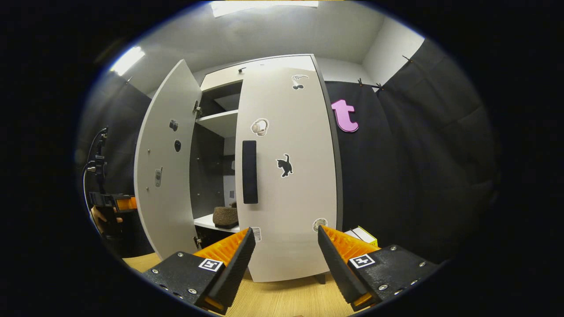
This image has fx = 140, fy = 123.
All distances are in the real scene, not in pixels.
How far is the point at (278,163) to the point at (286,173)? Tell me briefly. Somewhere around 38 millimeters.
What's the distance between the point at (354,119) and the point at (226,218)? Tell me briefly. Looks like 1013 millimeters.
Locate a white shoe cabinet and estimate the distance from the camera (millimeters). (260,70), 464 millimeters
